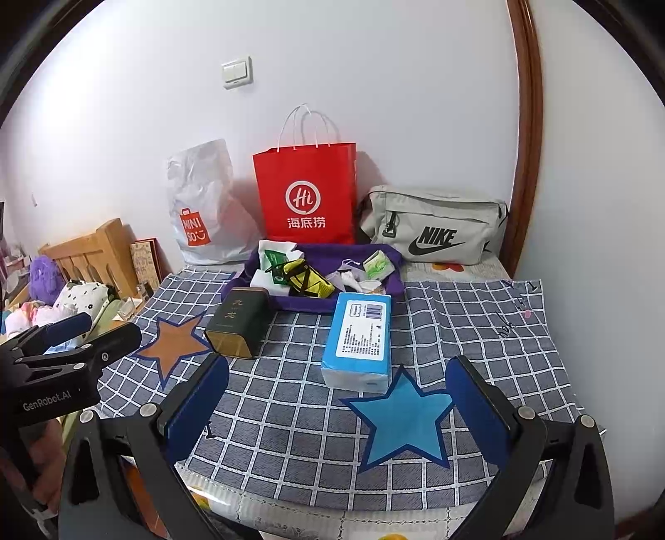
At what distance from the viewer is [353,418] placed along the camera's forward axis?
1.012 ft

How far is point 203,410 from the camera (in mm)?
80

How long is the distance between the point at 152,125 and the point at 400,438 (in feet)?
3.460

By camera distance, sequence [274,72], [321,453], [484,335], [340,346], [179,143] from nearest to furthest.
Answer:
[321,453], [340,346], [484,335], [274,72], [179,143]

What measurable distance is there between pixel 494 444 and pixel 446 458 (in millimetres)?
258

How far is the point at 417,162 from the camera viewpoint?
61.1cm

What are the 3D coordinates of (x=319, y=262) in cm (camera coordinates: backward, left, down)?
(-62.2, 4.5, -5.0)

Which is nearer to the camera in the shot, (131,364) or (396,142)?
(131,364)

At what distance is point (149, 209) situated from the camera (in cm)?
75.4

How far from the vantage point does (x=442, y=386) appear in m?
0.320

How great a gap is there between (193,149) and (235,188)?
9.92 inches

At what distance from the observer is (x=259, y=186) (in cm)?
57.7

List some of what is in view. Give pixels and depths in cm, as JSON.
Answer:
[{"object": "yellow-and-black pouch", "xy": [310, 282], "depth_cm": 51.8}, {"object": "green tissue pack", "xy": [377, 265], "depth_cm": 53.2}, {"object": "small drawstring bag", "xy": [347, 278], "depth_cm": 52.8}]

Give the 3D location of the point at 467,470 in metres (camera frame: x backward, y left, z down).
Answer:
(-0.222, -0.161, 0.232)

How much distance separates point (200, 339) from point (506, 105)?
0.947 m

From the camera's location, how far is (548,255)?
50.9 cm

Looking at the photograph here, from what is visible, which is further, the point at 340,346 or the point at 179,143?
the point at 179,143

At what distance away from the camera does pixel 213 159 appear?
48.2 centimetres
